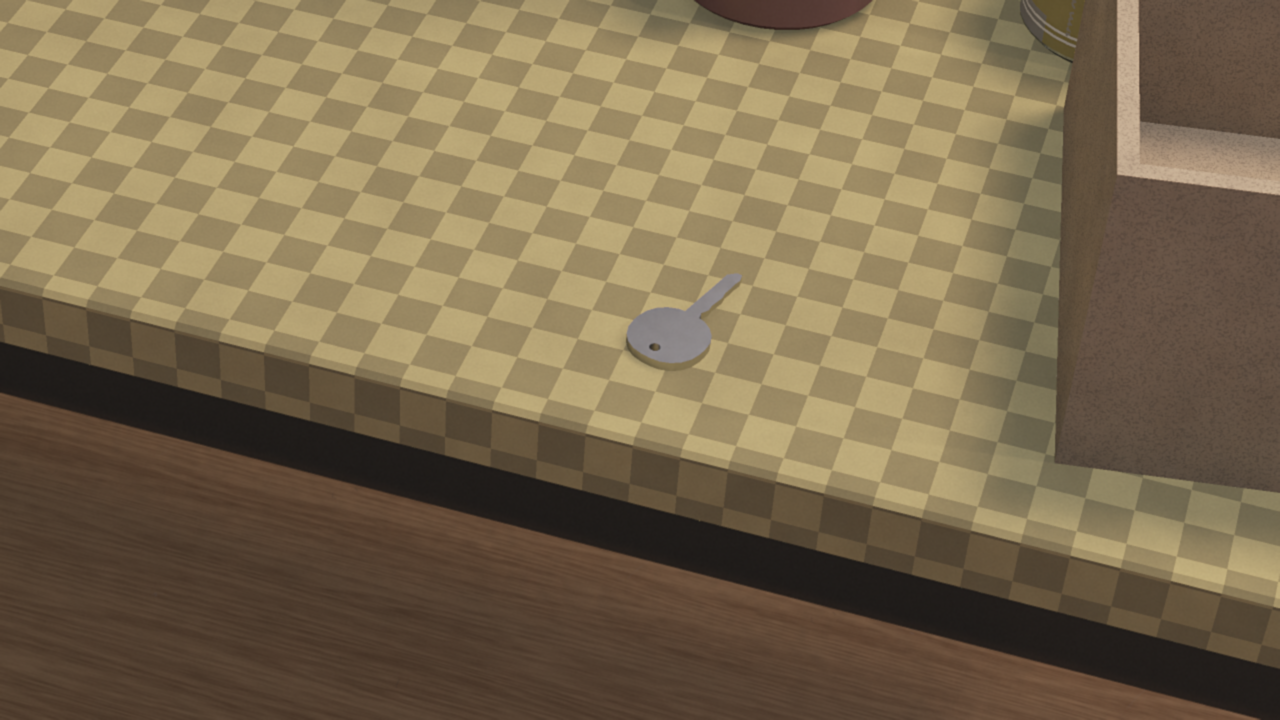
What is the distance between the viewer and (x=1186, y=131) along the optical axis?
3.515 ft

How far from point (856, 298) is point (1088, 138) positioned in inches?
3.83

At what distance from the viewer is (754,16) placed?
3.618 ft

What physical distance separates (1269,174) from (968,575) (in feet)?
0.75

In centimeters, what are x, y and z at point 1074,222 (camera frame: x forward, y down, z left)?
(97.5, -4.7, -14.9)

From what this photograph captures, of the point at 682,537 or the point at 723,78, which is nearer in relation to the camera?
the point at 723,78

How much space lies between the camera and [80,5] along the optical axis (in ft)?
3.59

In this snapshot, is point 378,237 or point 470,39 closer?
point 378,237

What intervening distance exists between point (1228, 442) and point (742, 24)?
29.2cm

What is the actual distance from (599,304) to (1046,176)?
0.18 metres

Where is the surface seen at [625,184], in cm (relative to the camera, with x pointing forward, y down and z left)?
(103.1, -6.4, 0.5)

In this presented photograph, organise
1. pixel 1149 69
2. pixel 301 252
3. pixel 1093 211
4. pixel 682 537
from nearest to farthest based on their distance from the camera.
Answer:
pixel 1093 211, pixel 301 252, pixel 1149 69, pixel 682 537

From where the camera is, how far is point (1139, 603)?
2.981 feet

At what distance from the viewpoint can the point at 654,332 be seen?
0.96 metres

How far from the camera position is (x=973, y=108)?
3.540ft

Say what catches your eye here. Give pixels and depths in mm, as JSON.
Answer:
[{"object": "key", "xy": [677, 330], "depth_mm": 966}]

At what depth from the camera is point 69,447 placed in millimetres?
2050

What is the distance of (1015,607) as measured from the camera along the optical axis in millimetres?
1924
